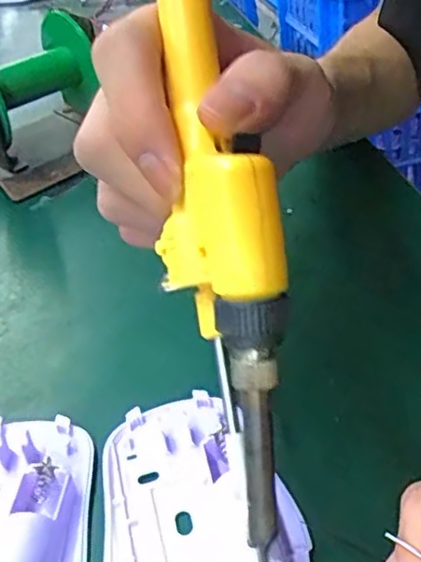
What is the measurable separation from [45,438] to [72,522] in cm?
3.8

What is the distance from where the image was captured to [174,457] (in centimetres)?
24.0

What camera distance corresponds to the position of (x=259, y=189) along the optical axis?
16.2cm

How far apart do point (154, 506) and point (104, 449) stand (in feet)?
0.101

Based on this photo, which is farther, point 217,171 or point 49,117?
point 49,117

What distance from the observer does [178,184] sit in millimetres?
178

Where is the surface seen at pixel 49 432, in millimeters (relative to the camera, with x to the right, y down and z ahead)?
(-61, 57, 253)

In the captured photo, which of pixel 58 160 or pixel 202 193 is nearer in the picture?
pixel 202 193

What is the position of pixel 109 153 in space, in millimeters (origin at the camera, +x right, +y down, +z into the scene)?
(-31, -39, 193)

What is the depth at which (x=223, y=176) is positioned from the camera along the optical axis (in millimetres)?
164

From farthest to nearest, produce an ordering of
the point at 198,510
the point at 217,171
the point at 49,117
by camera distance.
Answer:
1. the point at 49,117
2. the point at 198,510
3. the point at 217,171

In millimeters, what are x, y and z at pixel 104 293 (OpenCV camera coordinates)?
(-58, 6, 352)

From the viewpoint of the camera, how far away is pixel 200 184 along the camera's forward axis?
17.1 centimetres

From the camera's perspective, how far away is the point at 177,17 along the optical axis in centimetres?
18.6

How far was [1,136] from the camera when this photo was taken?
1.240 feet

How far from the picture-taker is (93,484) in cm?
23.5

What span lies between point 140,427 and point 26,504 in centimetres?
4.9

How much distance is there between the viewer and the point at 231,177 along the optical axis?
0.163 metres

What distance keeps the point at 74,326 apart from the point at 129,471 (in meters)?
0.121

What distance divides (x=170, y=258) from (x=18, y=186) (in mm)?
234

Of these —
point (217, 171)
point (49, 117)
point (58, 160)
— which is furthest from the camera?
point (49, 117)
